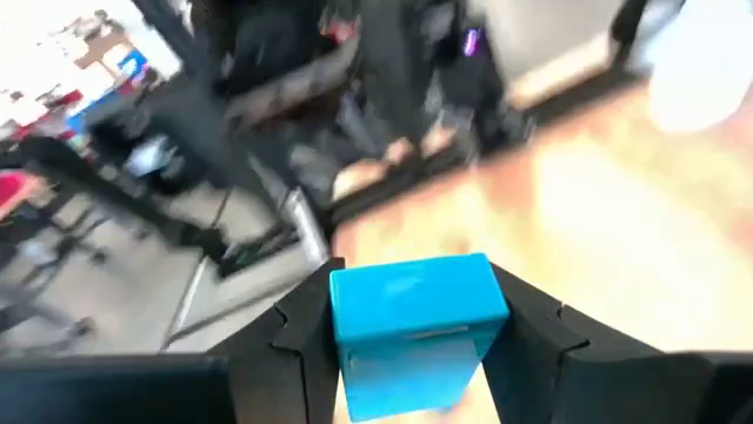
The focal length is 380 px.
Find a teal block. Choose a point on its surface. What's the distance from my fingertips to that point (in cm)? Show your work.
Where the fingertips would meet: at (412, 274), depth: about 10.9 cm
Teal block: at (418, 317), depth: about 7.4 cm
Ahead = object depth - fingertip depth = 7.4 - 10.9 = -3.5 cm
Right of the fingertips: about -0.2 cm
Down from the fingertips: about 0.2 cm
Total distance = sqrt(ahead^2 + right^2 + down^2) = sqrt((-3.5)^2 + (-0.2)^2 + 0.2^2) = 3.5 cm
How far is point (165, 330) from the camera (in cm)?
242.9
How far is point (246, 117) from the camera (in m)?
0.194
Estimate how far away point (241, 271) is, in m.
0.824
